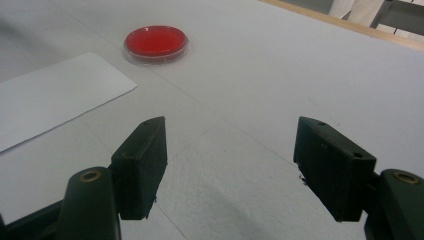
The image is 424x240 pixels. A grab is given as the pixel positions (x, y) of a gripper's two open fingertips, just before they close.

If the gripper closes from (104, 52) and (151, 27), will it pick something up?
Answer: No

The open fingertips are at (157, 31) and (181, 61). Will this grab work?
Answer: Yes

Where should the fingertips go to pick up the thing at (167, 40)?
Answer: [[121, 51], [191, 44]]

